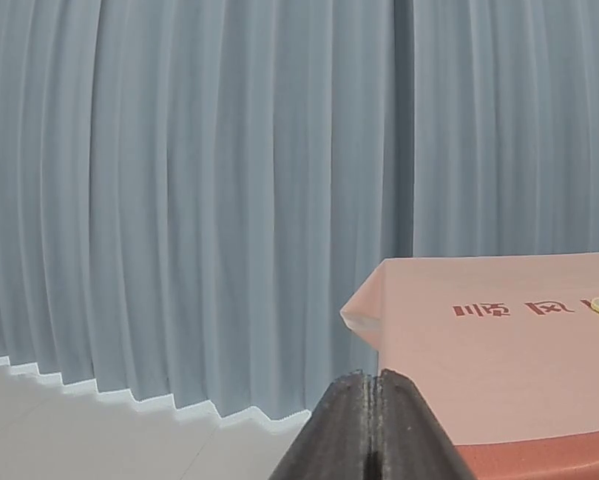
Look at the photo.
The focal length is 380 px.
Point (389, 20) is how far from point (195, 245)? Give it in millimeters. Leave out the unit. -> 1032
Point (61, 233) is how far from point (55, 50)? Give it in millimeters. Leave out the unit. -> 767
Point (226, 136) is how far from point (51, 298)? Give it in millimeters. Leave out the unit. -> 1062
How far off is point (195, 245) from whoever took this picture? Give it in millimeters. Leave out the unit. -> 1409
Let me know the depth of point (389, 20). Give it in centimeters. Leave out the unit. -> 108.8
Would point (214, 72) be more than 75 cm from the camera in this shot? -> Yes.
